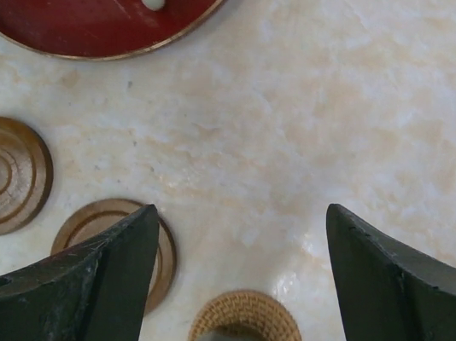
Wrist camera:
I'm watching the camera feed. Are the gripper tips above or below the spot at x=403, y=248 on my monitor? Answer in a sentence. The gripper tips appear above the spot at x=403, y=248 in the photo.
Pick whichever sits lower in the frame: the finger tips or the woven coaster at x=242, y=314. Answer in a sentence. In the frame, the woven coaster at x=242, y=314 appears lower than the finger tips.
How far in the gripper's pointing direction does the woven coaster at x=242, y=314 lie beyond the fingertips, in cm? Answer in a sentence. Ignoring sideways offset, the woven coaster at x=242, y=314 is ahead of the fingertips along the tool axis by 2.3 cm.
